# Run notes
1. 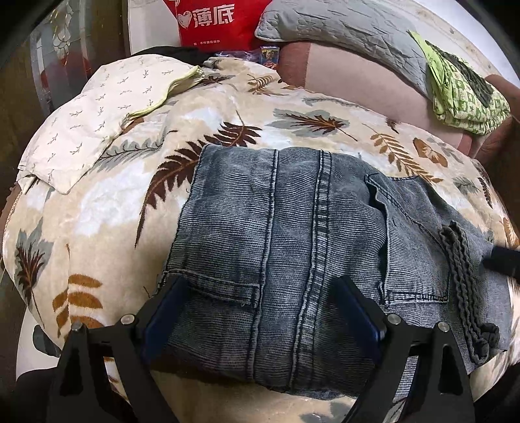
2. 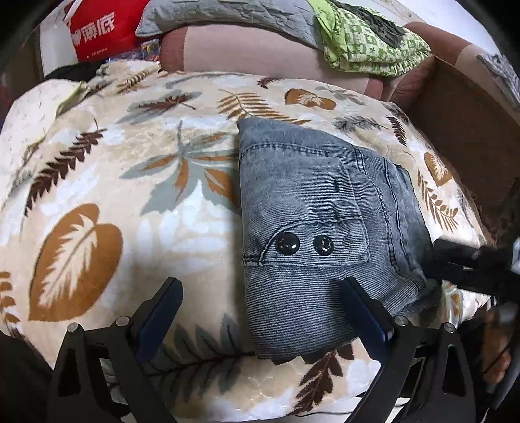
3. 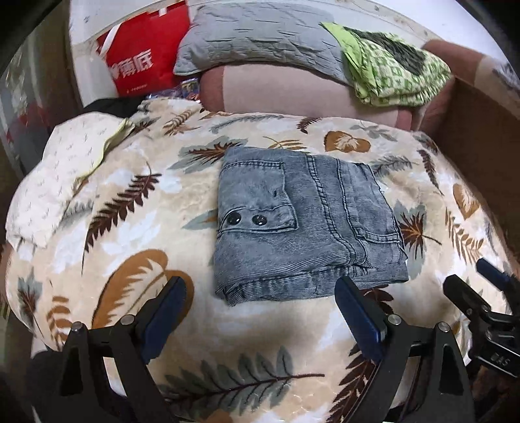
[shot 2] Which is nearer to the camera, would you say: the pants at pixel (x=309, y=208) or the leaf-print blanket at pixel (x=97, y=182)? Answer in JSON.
{"value": "pants"}

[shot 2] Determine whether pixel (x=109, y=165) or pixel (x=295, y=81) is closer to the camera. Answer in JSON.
{"value": "pixel (x=109, y=165)"}

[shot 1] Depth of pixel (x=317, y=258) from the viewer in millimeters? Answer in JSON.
{"value_mm": 106}

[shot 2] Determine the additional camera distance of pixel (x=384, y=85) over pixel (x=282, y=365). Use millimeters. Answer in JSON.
{"value_mm": 392}

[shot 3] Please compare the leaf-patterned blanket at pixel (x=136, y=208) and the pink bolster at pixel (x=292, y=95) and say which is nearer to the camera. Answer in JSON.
{"value": "leaf-patterned blanket"}

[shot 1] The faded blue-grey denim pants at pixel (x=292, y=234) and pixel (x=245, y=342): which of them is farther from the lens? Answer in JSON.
{"value": "faded blue-grey denim pants at pixel (x=292, y=234)"}

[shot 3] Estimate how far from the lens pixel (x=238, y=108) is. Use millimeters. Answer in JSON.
{"value_mm": 568}

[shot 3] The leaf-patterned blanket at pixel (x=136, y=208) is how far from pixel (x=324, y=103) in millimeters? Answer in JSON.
{"value_mm": 599}

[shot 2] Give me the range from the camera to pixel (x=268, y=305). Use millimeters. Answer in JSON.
{"value_mm": 104}

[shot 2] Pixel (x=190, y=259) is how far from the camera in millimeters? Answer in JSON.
{"value_mm": 146}

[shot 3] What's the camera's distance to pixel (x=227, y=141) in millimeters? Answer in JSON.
{"value_mm": 397}

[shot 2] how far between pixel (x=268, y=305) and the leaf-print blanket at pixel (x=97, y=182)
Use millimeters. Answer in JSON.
{"value_mm": 222}

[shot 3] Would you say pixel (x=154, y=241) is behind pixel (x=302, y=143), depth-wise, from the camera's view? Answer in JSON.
{"value": false}

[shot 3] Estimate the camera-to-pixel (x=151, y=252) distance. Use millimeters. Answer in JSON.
{"value_mm": 216}

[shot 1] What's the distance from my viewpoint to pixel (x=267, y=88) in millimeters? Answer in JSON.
{"value_mm": 413}

